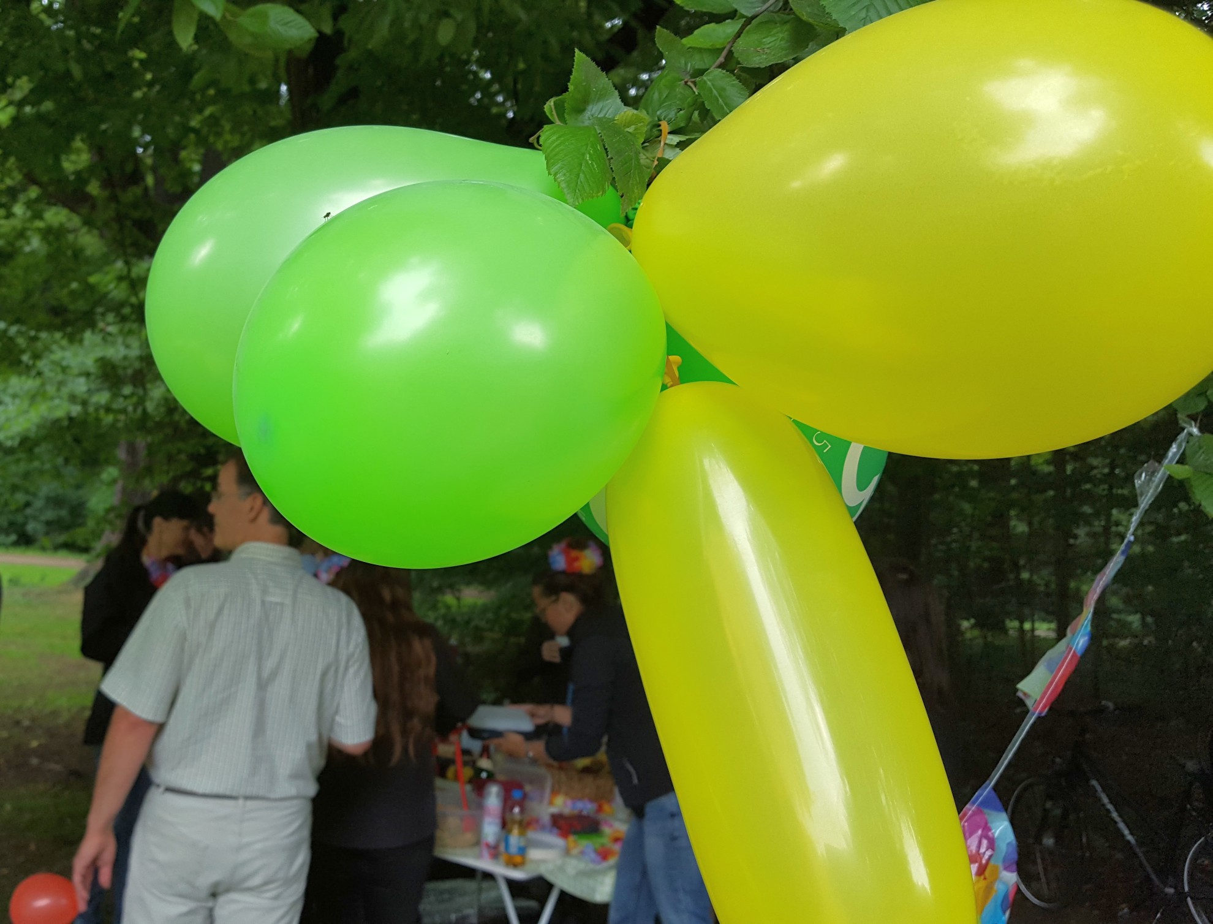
3D dist the striped short-sleeve shirt seen at <246, 676> to the plastic bottle seen at <516, 831> - 0.89 m
width of the striped short-sleeve shirt in scene - 0.50 m
length of the plastic bottle seen at <516, 831> - 0.18 m
